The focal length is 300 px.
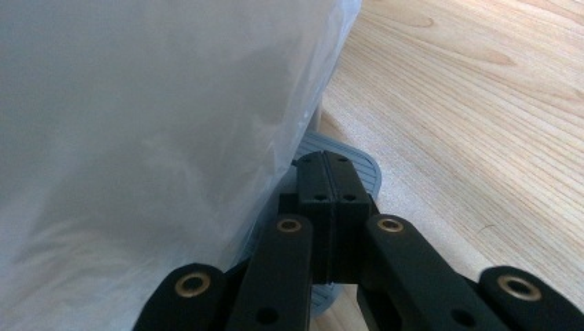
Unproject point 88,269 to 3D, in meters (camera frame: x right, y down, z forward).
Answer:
(-0.064, 0.033, 0.094)

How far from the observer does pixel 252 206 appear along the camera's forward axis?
0.321 feet

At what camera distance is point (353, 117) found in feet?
0.486

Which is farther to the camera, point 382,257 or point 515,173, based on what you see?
point 515,173

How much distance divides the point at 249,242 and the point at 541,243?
103 millimetres

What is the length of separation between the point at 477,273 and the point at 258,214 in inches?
3.07

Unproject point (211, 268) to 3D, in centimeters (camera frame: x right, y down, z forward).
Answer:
(-1.7, 2.1, 6.2)

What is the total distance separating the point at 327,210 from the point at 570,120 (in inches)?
5.10

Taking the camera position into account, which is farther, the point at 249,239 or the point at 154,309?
the point at 249,239

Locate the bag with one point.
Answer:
[150,138]

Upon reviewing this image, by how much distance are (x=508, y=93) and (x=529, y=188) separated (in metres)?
0.053

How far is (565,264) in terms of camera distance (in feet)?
0.332

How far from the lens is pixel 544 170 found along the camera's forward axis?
0.394ft

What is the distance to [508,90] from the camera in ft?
0.473

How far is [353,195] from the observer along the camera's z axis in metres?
0.080

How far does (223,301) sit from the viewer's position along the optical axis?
0.055m

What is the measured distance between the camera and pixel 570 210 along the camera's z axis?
11.0 centimetres

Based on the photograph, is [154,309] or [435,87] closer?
[154,309]
